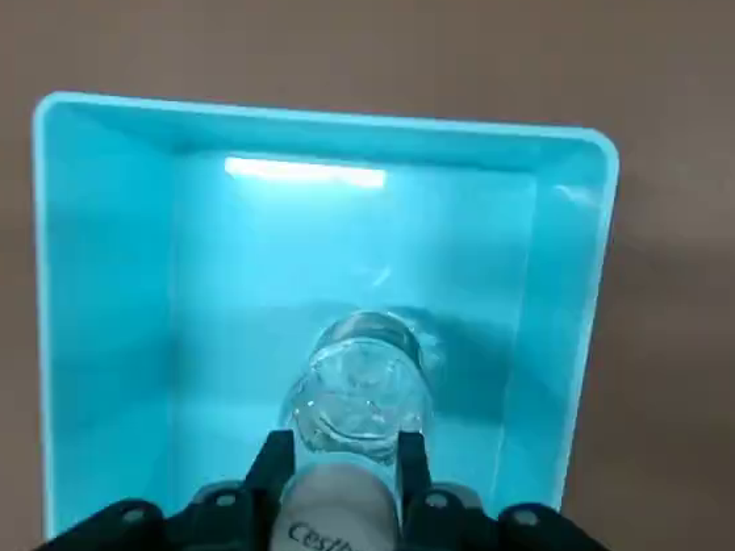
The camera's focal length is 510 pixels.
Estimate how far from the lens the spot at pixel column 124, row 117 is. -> Somewhere near 23.8 cm.
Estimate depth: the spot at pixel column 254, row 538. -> That's 10.6 cm.
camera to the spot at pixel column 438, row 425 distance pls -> 32.2 cm.
